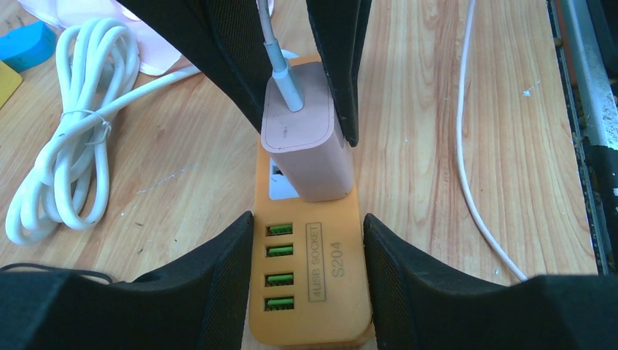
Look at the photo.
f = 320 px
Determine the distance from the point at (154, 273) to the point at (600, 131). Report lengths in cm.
21.7
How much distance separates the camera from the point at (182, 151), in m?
0.218
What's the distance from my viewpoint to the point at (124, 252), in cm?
18.8
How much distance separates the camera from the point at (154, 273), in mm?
78
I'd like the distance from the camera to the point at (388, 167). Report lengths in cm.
17.9
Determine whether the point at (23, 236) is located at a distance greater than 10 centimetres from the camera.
yes
